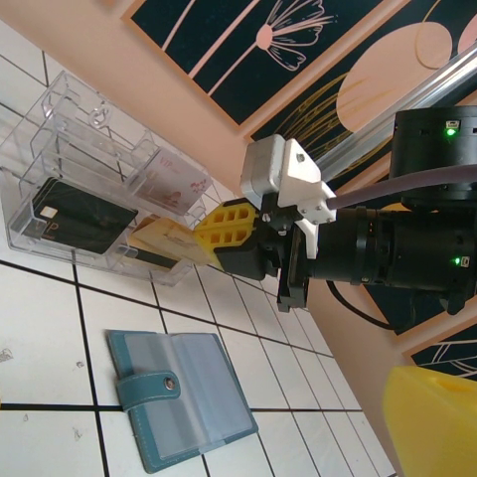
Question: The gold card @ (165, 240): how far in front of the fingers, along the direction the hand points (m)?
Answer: 0.255

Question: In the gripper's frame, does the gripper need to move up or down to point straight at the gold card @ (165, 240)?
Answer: down

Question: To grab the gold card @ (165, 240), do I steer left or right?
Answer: left

